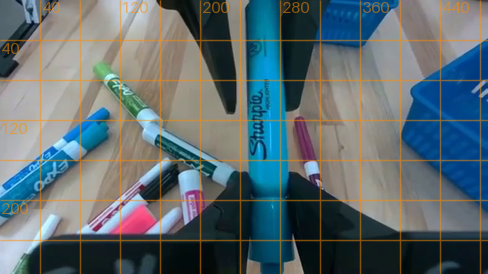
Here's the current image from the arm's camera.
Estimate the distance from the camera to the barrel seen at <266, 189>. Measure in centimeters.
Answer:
Estimated at 9.3 centimeters.
